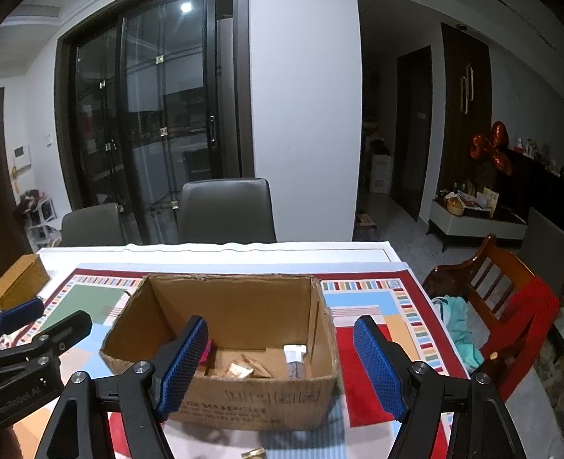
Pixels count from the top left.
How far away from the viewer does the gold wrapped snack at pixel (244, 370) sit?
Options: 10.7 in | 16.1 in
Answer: 10.7 in
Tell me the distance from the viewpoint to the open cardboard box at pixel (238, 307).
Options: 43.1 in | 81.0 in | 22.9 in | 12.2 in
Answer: 12.2 in
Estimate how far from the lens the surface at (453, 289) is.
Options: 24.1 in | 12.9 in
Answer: 24.1 in
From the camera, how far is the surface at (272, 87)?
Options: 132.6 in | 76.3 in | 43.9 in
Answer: 43.9 in
